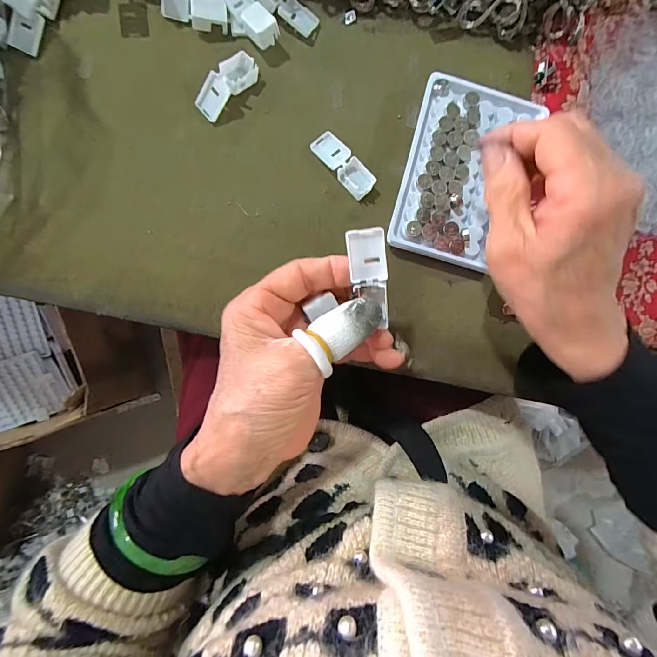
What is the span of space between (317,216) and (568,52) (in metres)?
0.237

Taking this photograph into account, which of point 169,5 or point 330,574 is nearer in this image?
point 330,574

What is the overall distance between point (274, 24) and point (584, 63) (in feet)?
0.796

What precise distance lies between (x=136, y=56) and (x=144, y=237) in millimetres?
135

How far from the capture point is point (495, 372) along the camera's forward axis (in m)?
0.285

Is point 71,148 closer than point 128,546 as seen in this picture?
No

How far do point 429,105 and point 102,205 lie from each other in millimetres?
252

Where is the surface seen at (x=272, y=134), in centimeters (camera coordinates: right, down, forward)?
(-4.3, -14.7, 27.5)

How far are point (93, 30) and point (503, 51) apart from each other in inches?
12.33

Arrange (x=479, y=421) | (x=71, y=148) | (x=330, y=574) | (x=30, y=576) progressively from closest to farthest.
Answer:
(x=330, y=574)
(x=30, y=576)
(x=71, y=148)
(x=479, y=421)

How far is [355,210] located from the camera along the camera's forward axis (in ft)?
0.915

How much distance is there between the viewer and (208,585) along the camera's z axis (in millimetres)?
277

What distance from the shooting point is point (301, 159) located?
0.908 feet

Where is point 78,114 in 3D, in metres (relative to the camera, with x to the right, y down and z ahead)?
(-0.183, -0.157, 0.265)

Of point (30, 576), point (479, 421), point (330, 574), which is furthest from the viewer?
point (479, 421)

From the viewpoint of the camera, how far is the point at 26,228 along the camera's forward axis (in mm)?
259

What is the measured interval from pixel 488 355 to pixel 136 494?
0.859 ft

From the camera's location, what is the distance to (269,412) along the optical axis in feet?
0.567

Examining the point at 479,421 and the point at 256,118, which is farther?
the point at 479,421

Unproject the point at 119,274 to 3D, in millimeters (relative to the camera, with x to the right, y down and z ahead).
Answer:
(-153, -39, 264)

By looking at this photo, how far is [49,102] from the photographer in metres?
0.265

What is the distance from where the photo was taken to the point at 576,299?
18.2 cm

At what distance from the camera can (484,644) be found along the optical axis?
134 millimetres
